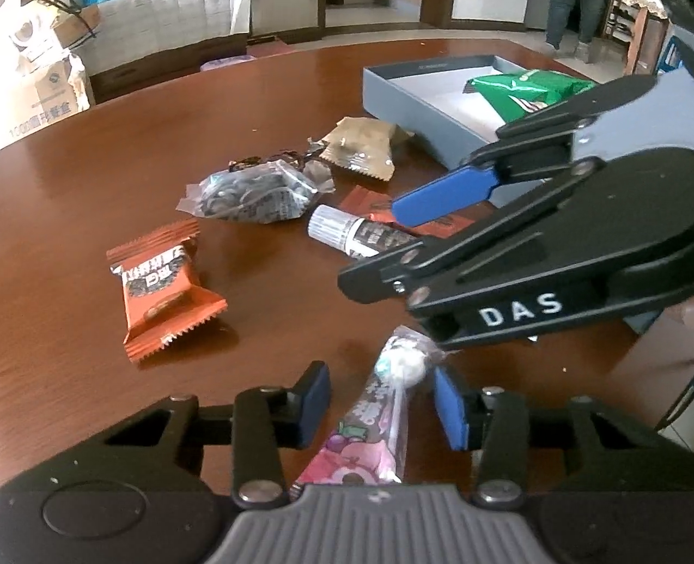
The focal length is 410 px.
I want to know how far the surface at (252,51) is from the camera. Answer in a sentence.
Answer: Relative to the camera, the surface at (252,51) sits at a depth of 172 centimeters.
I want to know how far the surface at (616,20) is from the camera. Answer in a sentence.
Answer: Relative to the camera, the surface at (616,20) sits at a depth of 294 centimeters.
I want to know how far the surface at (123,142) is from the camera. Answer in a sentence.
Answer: Relative to the camera, the surface at (123,142) sits at a depth of 33 centimeters.
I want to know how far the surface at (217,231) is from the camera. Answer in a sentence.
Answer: Relative to the camera, the surface at (217,231) sits at a depth of 24 centimeters.
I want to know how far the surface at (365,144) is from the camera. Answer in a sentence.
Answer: Relative to the camera, the surface at (365,144) sits at a depth of 27 centimeters.
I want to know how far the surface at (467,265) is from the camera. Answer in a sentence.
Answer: Relative to the camera, the surface at (467,265) sits at a depth of 11 centimeters.
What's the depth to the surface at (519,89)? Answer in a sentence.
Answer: From where the picture was taken, the surface at (519,89) is about 26 centimeters away.
